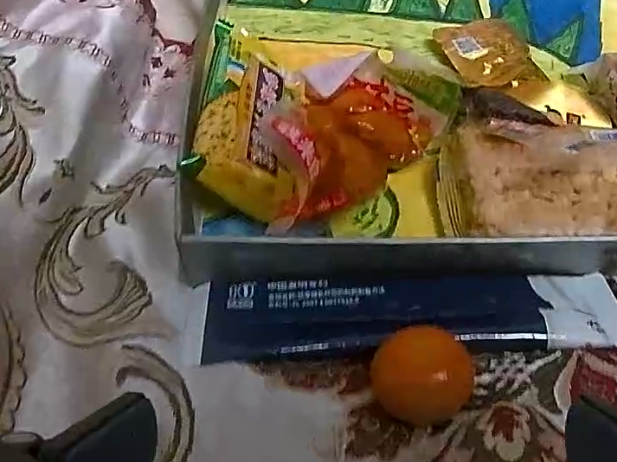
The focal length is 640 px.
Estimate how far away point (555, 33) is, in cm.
38.8
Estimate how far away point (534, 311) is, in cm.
24.1
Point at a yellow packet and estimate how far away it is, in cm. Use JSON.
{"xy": [236, 154], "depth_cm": 26.1}
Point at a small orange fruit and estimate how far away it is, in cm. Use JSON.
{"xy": [423, 375], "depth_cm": 20.0}
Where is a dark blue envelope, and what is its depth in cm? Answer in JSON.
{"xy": [358, 313], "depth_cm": 23.7}
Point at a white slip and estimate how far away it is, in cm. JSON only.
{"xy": [585, 304], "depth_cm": 24.9}
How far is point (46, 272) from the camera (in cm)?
24.3
